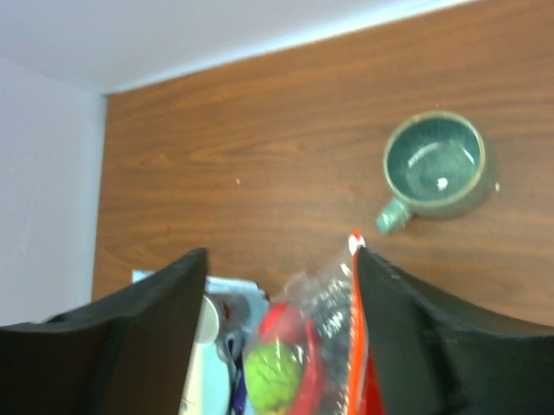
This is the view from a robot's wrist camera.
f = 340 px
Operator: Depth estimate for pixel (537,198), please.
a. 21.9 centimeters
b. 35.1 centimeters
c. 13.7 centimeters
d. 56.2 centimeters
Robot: b
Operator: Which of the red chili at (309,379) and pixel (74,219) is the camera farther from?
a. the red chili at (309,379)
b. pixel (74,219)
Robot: b
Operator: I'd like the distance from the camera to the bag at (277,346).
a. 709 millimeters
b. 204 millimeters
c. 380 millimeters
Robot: c
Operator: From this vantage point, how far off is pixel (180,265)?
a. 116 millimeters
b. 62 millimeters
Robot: a
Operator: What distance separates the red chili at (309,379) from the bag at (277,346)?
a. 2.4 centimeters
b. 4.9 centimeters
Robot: b
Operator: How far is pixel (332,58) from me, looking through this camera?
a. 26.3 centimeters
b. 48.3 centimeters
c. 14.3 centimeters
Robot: b
